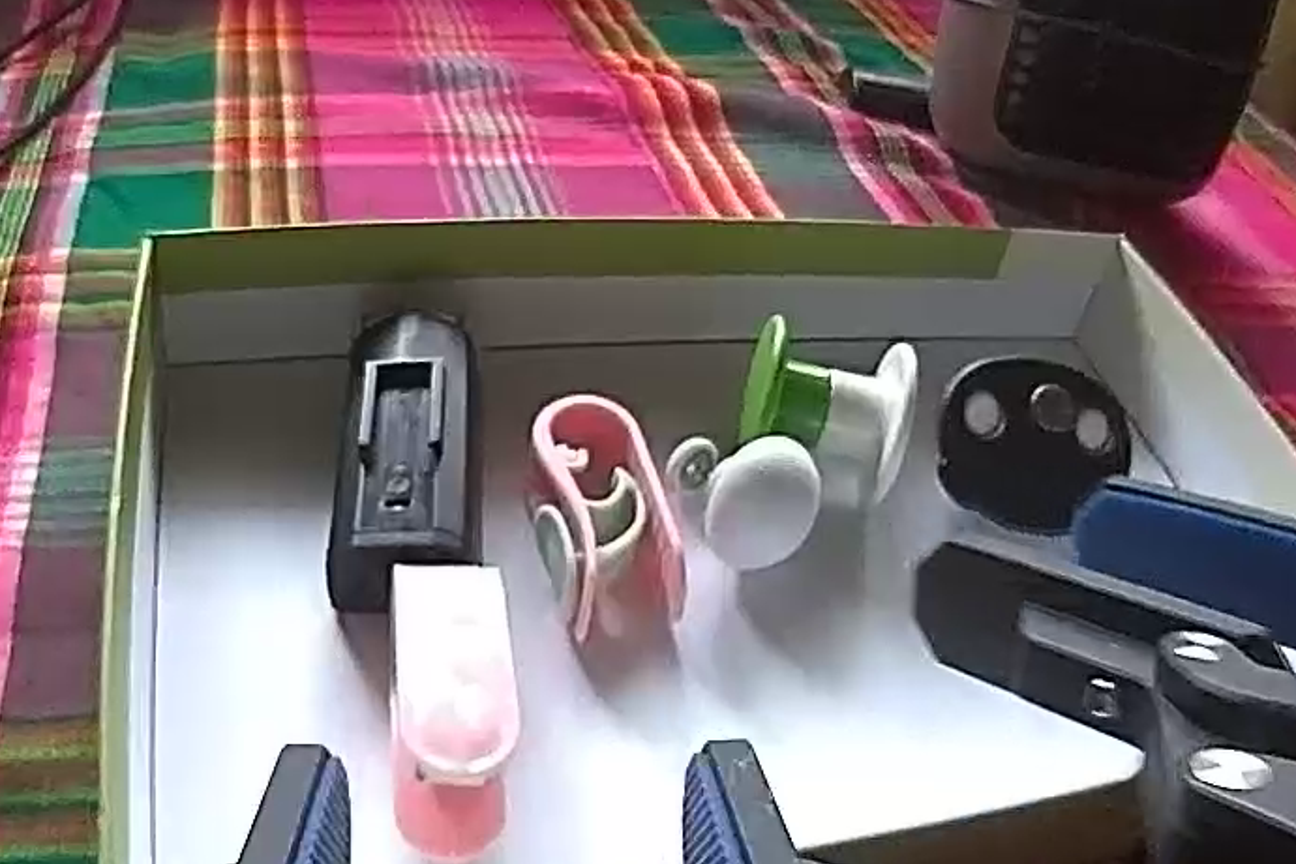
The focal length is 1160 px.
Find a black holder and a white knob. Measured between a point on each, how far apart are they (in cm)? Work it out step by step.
Black holder: pixel (407, 456), depth ≈ 20.5 cm
White knob: pixel (764, 497), depth ≈ 20.9 cm
Difference in the image plane ≈ 6.5 cm
Depth difference = 20.9 - 20.5 = 0.4 cm
Distance = √(difference in the image plane² + depth difference²) = √(6.5² + 0.4²) = 6.5 cm
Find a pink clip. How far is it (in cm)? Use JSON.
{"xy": [451, 709], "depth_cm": 16.4}
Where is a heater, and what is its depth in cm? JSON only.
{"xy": [1107, 6], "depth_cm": 30.4}
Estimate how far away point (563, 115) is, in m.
0.345
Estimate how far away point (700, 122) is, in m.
0.351
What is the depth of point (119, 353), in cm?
24.8
